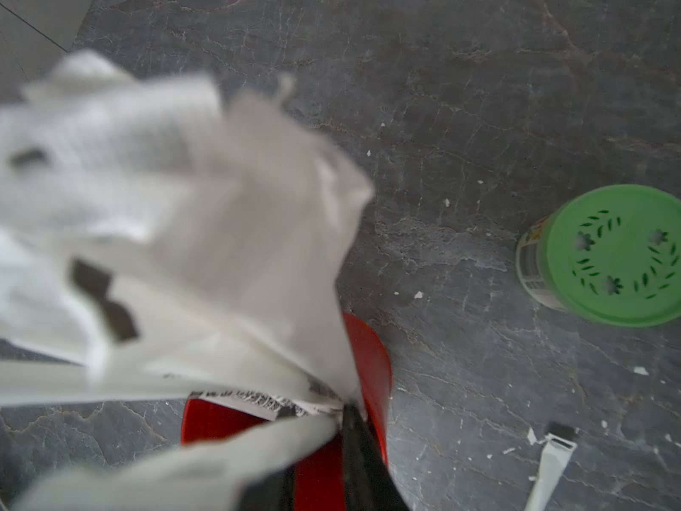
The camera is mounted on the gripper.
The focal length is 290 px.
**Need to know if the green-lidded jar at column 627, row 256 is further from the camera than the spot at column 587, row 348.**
no

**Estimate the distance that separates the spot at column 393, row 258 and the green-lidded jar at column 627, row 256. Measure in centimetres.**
12.7

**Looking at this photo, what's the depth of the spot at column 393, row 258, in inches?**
8.9

